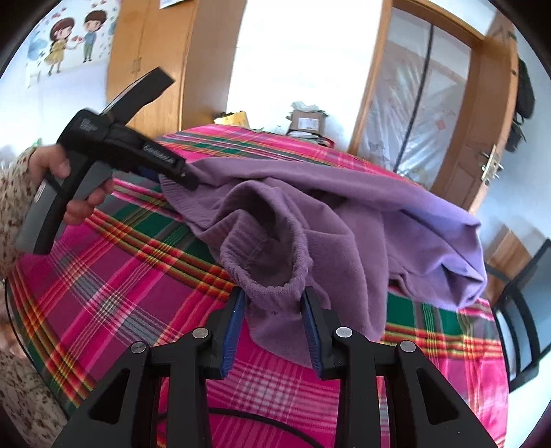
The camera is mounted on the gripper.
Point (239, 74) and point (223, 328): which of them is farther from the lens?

Point (239, 74)

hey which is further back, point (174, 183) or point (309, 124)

Point (309, 124)

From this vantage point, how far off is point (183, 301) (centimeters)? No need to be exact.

Approximately 15 centimeters

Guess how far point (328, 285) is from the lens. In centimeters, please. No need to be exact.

Approximately 15 centimeters

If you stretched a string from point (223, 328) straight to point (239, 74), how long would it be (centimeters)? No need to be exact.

Approximately 173 centimeters

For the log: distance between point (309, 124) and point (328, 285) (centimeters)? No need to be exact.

Approximately 133 centimeters

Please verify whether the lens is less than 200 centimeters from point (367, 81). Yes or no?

Yes

